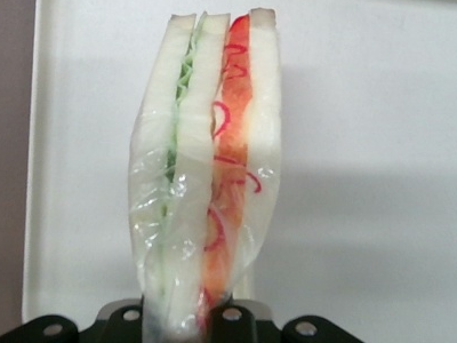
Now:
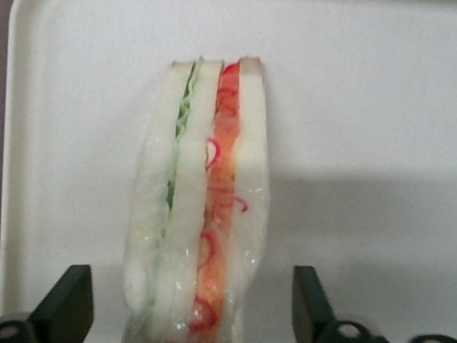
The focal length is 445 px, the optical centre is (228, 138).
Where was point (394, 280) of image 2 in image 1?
[342, 213]
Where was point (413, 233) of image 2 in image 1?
[357, 176]
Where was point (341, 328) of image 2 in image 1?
on the gripper
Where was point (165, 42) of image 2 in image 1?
[162, 22]
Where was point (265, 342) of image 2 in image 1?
hidden
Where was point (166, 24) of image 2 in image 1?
[163, 7]
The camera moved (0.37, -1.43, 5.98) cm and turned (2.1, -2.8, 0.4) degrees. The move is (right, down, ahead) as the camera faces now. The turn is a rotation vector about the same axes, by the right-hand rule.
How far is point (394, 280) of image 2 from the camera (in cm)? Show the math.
Match in image 1: (342, 213)
Lens distortion: small
Corrected for the turn = (342, 213) rotated by (-2.1, 2.8, -0.4) degrees = (367, 230)
Shift in y = 230 - 280 = -50 px
Pixels from centre = 230 - 138 = 92 px
Depth = (focal length * move down - pixels from centre * move ahead) / shift = (445 * (-1.43) - 92 * 5.98) / (-50) = (-636.35 - 550.16) / (-50) = -1186.51 / (-50) = 23.7 cm
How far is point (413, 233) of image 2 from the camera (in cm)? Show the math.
Match in image 1: (357, 176)
Lens distortion: small
Corrected for the turn = (357, 176) rotated by (-2.1, 2.8, -0.4) degrees = (382, 192)
Shift in y = 192 - 233 = -41 px
Pixels from centre = 192 - 138 = 54 px
Depth = (focal length * move down - pixels from centre * move ahead) / shift = (445 * (-1.43) - 54 * 5.98) / (-41) = (-636.35 - 322.92) / (-41) = -959.27 / (-41) = 23.4 cm
